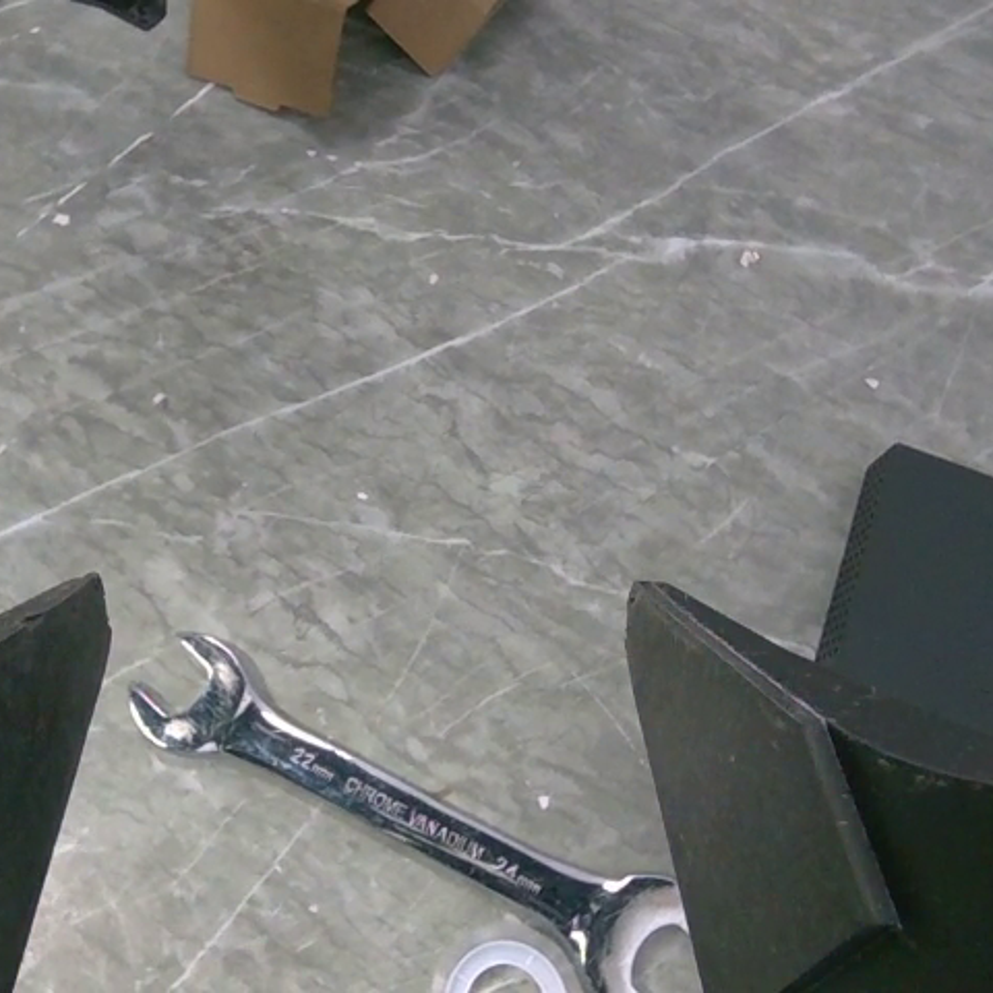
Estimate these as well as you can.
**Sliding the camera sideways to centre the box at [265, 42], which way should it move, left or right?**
left

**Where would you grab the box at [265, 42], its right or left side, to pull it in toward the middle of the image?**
right

